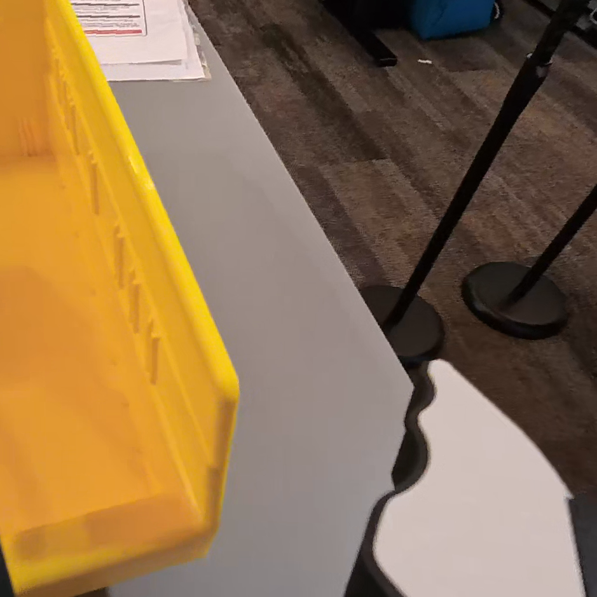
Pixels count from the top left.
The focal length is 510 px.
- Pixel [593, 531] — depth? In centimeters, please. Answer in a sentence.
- The camera is 8.5 cm from pixel [593, 531].
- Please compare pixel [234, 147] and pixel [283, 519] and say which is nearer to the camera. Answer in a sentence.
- Pretty sure it's pixel [283, 519].
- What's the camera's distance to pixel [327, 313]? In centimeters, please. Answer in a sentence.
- That's 27.6 cm.
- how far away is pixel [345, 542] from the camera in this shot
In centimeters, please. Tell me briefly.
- Somewhere near 19.4 cm.
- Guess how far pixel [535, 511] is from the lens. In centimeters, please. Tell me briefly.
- Roughly 8.7 cm.
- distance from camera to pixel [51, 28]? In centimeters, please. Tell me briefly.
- Somewhere near 26.7 cm.
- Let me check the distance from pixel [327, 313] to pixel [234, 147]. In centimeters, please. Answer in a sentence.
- That's roughly 15.6 cm.
